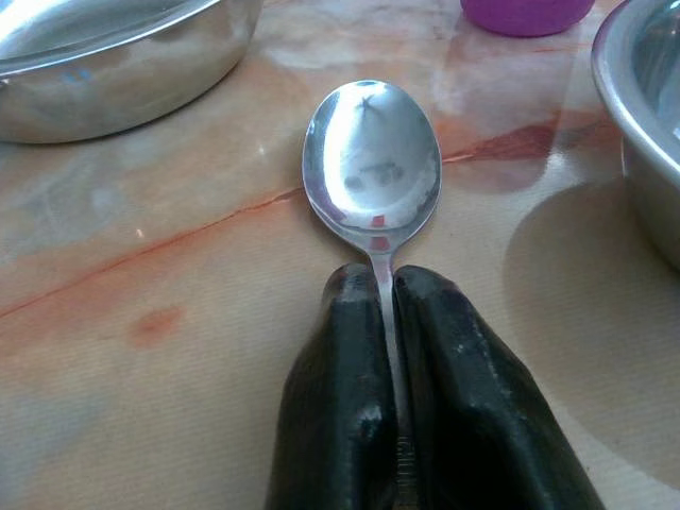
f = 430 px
Checking: how far is the shiny metal spoon at 372,164 from my camera right now?
[A] 7.9 cm
[B] 12.7 cm
[C] 5.0 cm
[D] 3.1 cm

B

Answer this for the image: the spot at pixel 478,168 closer to the camera than the spot at pixel 148,451?
[A] No
[B] Yes

A

Depth difference? the spot at pixel 132,65 vs. the spot at pixel 526,357.
[A] 4.7 cm
[B] 1.4 cm
[C] 2.6 cm

C

i need the depth for the spot at pixel 98,215
[A] 8.1 cm
[B] 4.9 cm
[C] 13.3 cm
[D] 3.0 cm

C

Please estimate how far the shiny metal spoon at 372,164 lies from the spot at pixel 148,451.
[A] 90.6 cm
[B] 9.2 cm
[C] 19.7 cm
[D] 42.2 cm

B

